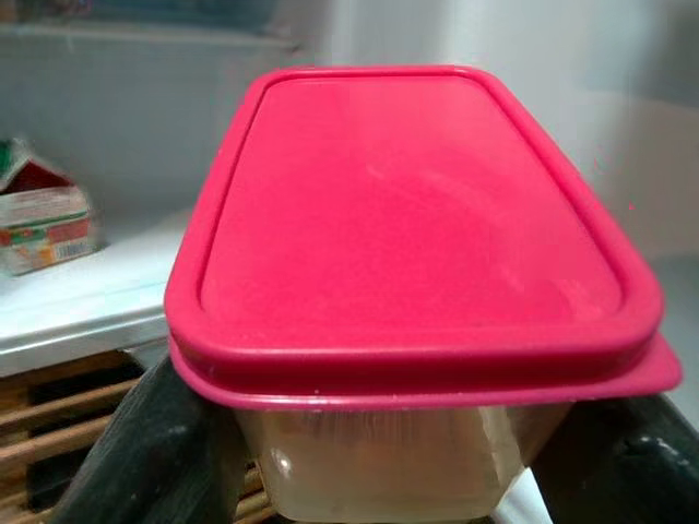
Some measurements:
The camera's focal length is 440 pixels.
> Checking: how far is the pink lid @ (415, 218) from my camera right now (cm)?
6.7 cm
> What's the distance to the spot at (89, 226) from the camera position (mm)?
376 mm
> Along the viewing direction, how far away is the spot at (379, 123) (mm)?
88 mm
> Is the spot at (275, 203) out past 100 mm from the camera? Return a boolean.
false
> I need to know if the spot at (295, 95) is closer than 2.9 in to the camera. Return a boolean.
false
